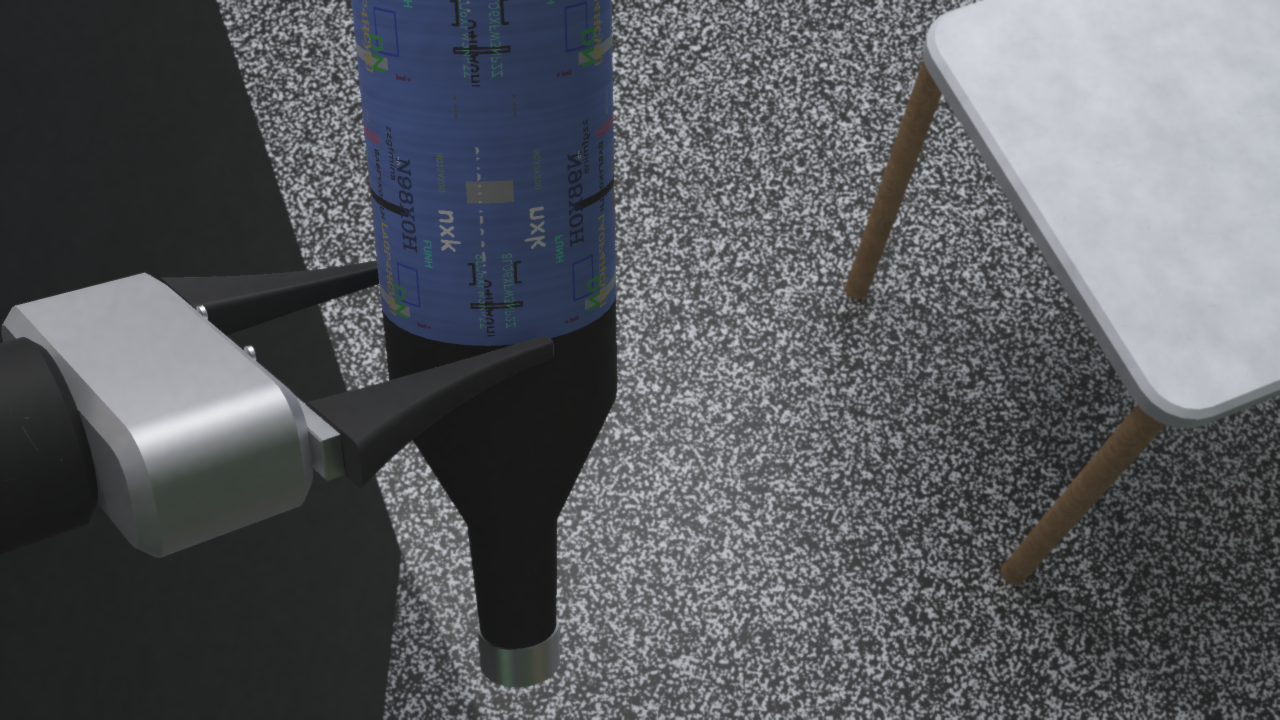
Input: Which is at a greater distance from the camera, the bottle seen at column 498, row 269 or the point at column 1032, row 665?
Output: the point at column 1032, row 665
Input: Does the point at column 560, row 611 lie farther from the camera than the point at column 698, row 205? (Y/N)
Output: N
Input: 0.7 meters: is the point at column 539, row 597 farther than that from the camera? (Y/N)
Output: N
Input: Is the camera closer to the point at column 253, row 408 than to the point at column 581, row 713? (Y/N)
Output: Y
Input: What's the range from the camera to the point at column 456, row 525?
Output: 1.54 meters
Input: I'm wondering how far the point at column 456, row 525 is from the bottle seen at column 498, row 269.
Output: 1.15 meters
